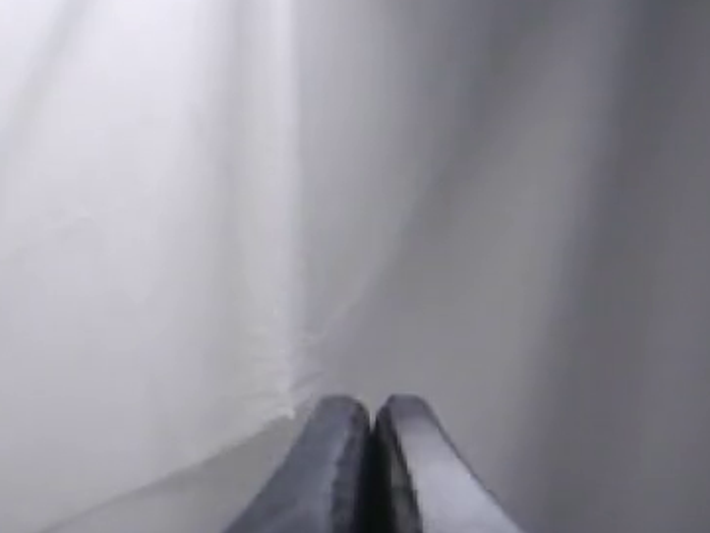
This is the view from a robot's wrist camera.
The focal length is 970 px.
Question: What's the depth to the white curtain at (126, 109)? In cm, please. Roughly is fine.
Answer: It's about 87cm away.

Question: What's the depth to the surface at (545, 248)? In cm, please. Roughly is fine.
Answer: It's about 95cm away.

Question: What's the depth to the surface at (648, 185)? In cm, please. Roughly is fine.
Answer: It's about 96cm away.

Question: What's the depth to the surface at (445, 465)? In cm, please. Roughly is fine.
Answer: It's about 10cm away.

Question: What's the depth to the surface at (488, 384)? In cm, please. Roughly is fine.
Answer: It's about 93cm away.

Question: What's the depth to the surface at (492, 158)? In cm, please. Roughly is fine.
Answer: It's about 95cm away.

